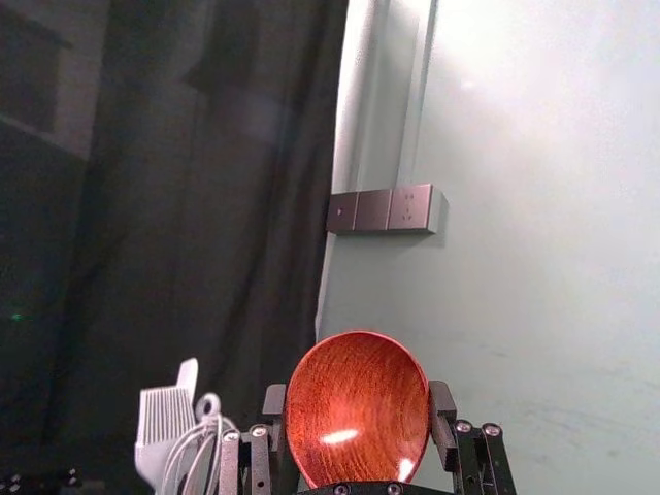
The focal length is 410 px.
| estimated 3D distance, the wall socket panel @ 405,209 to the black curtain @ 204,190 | 39.7 centimeters |
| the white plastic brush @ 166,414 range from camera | 24.8 centimeters |
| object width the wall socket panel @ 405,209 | 8.4 centimeters |
